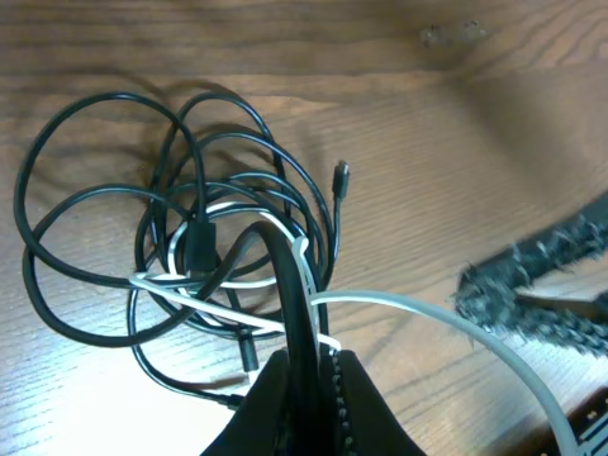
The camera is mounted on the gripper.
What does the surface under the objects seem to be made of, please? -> Wood, or something wood-look
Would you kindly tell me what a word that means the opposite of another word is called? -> An antonym
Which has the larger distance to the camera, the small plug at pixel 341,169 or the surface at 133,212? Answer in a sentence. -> That's the small plug at pixel 341,169.
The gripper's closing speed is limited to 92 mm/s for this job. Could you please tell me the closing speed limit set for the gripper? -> 92 mm/s
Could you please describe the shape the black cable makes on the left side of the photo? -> Rounded, overlapping loops
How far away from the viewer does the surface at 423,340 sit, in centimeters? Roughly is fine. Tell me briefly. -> About 36 cm from the camera.
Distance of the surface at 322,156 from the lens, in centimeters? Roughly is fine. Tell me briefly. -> 31 cm.
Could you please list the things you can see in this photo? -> Tangled black and white cables, a dark gripper at the bottom edge, and a dark object with a fuzzy, bristly surface, all over a wood-grain surface.
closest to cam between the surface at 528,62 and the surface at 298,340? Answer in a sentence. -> The nearer one is the surface at 298,340.
